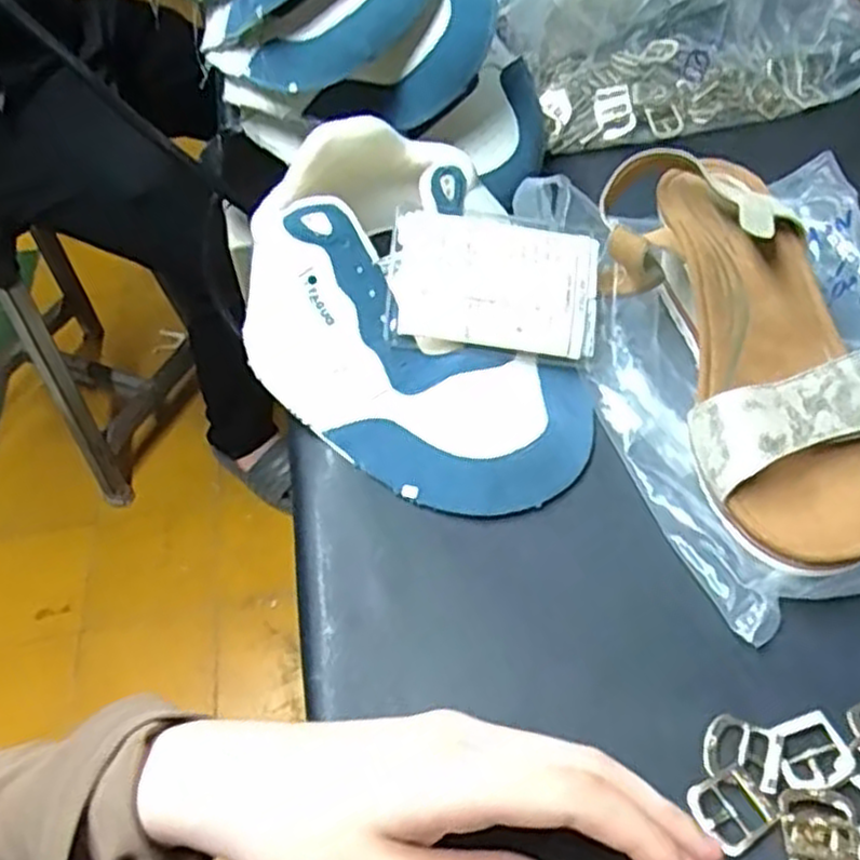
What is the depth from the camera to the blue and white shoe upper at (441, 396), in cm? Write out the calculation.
Opposite edges: (320, 125), (520, 513)
True size across the view: about 23.5 cm
Size in pixels = sqrt((520 - 320)^2 + (513 - 125)^2) = 437 px
Focal length: about 830 px
Depth = focal length * true size / size in pixels = 830 * 23.5 / 437 = 44.6 cm
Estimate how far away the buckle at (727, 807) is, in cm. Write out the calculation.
Opposite edges: (705, 778), (760, 840)
True size across the view: about 3.0 cm
Size in pixels = sqrt((760 - 705)^2 + (840 - 778)^2) = 83 px
Depth = focal length * true size / size in pixels = 830 * 3.0 / 83 = 30.0 cm
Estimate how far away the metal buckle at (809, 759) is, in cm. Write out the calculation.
Opposite edges: (817, 710), (817, 790)
True size across the view: about 3.1 cm
Size in pixels = 790 - 710 = 80 px
Depth = focal length * true size / size in pixels = 830 * 3.1 / 80 = 32.2 cm
